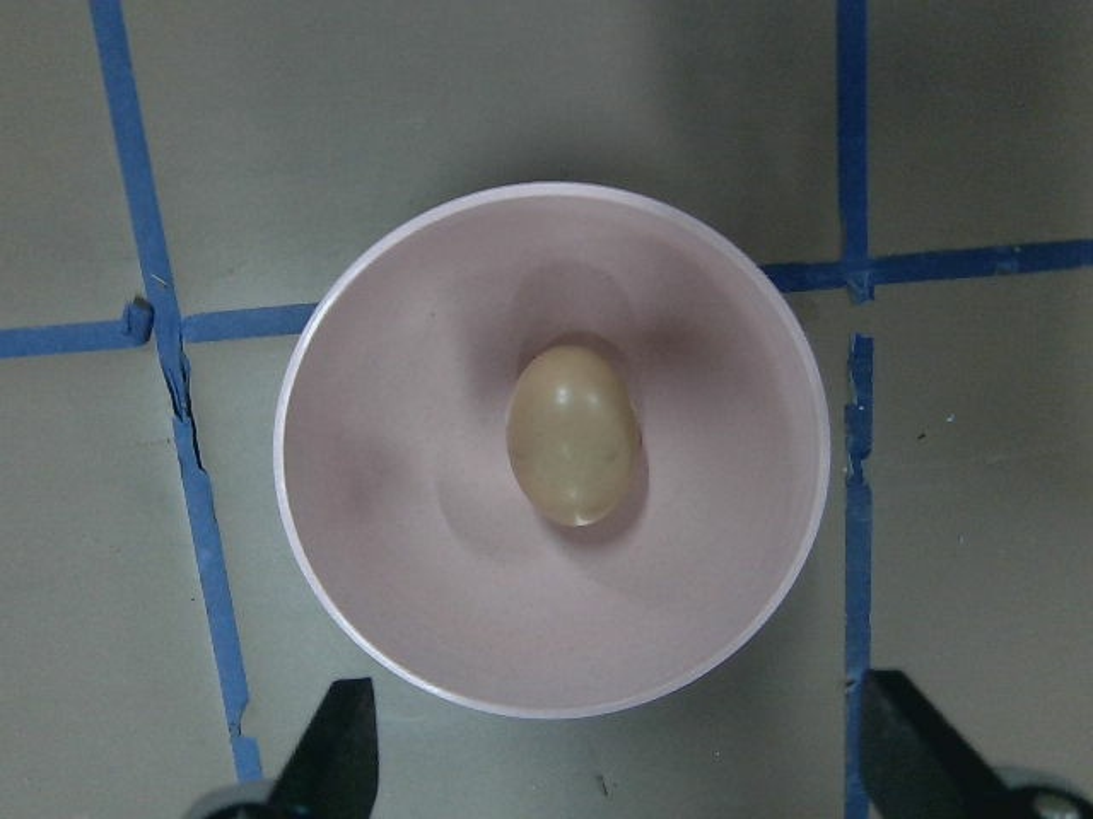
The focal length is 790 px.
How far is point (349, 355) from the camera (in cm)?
22.8
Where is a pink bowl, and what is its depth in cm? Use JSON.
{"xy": [506, 613], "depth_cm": 26.0}
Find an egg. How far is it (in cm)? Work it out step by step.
Location: (574, 439)
Edges: (573, 345), (573, 526)
Apparent span = 526 − 345 = 181 px
Actual span ≈ 5.7 cm
Distance from the camera = focal length × actual span ÷ apparent span = 790 × 5.7 ÷ 181 = 24.9 cm
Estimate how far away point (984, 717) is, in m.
0.31
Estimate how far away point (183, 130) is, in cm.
25.8
